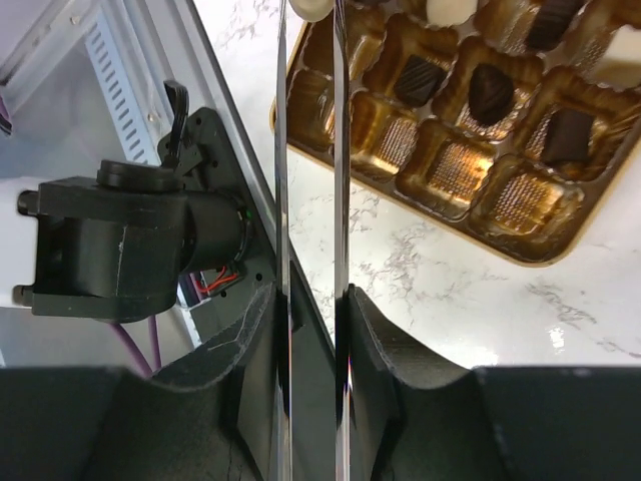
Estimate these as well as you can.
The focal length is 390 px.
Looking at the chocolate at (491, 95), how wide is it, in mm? 23 millimetres.
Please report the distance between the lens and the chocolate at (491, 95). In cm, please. 20.5 centimetres.
